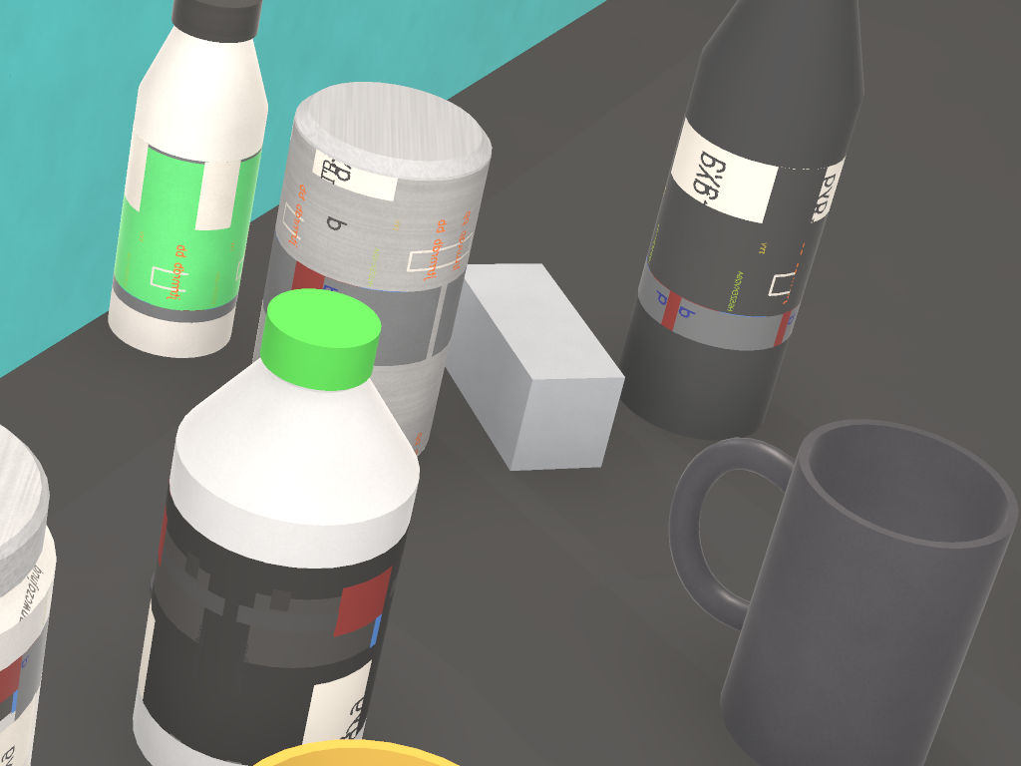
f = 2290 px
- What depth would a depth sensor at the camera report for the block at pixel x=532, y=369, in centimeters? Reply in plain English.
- Its depth is about 80.1 centimetres.
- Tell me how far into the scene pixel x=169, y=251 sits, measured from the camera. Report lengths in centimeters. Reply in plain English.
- Close to 81.1 centimetres.
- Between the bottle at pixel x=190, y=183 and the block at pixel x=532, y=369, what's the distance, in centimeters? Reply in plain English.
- It comes to 13.6 centimetres.
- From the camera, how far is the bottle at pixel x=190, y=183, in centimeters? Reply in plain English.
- 79.7 centimetres from the camera.
